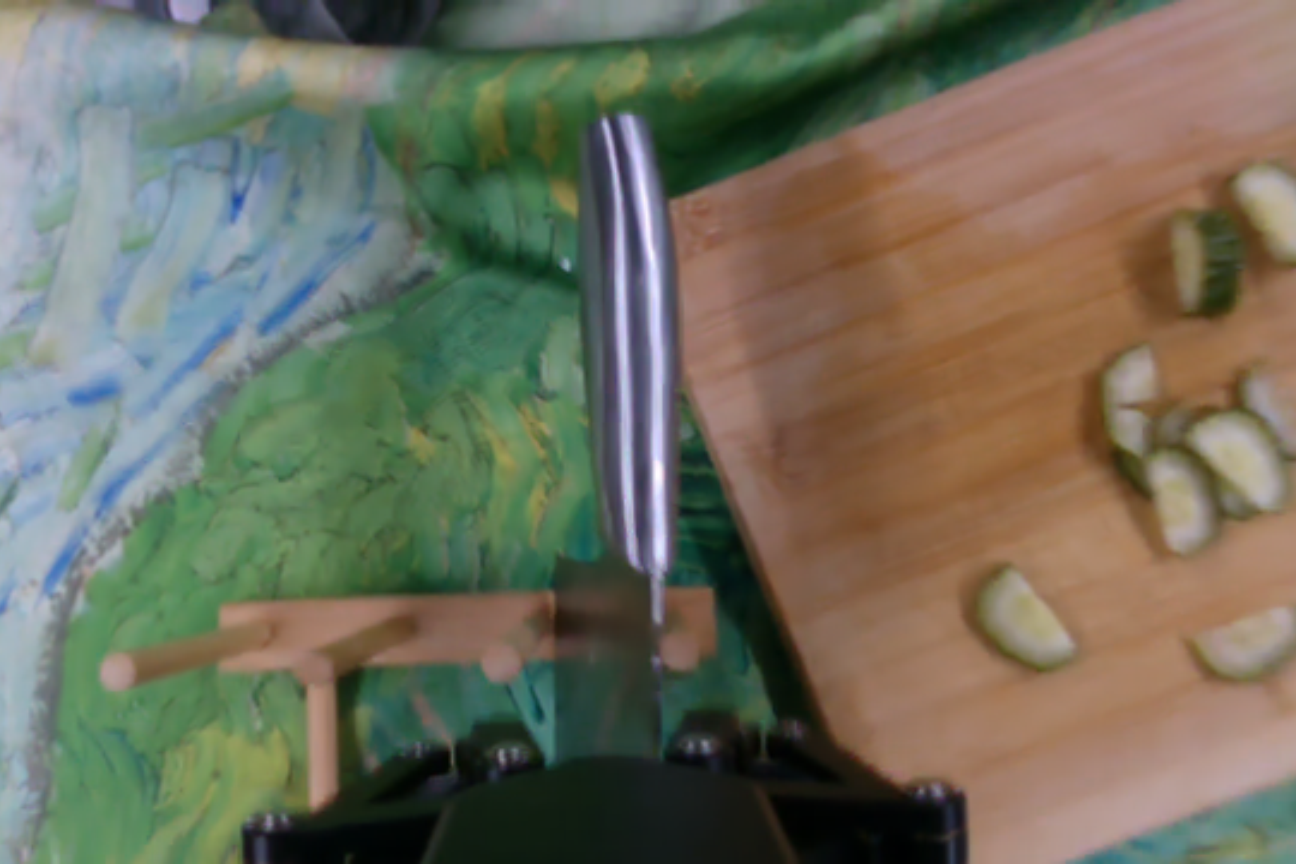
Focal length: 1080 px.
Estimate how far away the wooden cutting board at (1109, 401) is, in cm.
33.3
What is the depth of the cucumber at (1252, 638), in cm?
32.6
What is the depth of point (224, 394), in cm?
36.2
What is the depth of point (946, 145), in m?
0.343
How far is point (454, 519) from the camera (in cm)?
35.8
